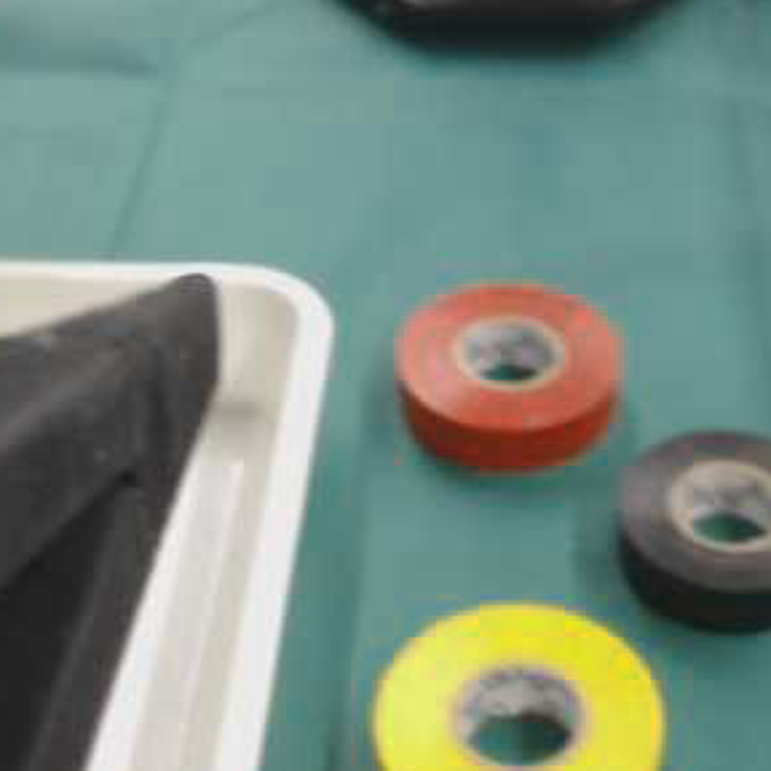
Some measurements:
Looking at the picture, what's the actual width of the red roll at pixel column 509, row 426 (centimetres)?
7

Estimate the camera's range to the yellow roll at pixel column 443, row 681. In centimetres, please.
45

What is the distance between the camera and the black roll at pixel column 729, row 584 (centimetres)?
48

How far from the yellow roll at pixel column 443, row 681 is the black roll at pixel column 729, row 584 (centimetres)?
9

